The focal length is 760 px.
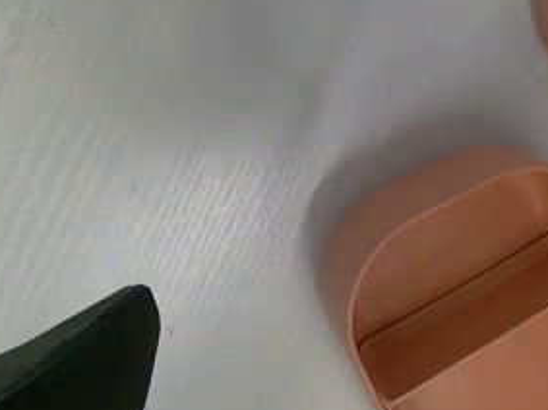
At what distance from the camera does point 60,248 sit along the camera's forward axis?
257mm

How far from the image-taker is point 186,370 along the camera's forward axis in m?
0.28

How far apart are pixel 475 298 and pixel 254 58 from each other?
4.74 inches

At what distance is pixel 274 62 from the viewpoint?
251mm

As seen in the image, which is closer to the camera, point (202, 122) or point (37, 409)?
point (37, 409)

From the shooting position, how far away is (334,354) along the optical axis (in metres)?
0.29

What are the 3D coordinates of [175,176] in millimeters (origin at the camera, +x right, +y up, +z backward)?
(-32, 9, -257)

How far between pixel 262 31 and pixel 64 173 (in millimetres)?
77

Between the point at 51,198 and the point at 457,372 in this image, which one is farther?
the point at 457,372

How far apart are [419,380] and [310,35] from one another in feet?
0.41

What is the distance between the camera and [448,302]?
280 mm

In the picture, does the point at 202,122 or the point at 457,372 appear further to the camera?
the point at 457,372

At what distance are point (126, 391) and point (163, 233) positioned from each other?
0.13 meters

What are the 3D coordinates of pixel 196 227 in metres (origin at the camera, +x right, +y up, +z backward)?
(-0.026, -0.008, -0.263)

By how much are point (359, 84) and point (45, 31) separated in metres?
0.10

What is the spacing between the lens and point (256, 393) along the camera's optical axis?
287 mm

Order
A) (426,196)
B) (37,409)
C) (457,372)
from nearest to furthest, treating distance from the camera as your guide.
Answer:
(37,409)
(426,196)
(457,372)

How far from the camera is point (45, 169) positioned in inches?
9.78

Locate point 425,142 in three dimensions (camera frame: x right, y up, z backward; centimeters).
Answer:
(5.5, 2.3, -26.9)

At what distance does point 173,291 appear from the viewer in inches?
10.58

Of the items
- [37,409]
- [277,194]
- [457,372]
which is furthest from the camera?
[457,372]

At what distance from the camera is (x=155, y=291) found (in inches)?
10.53

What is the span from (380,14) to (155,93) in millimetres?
78
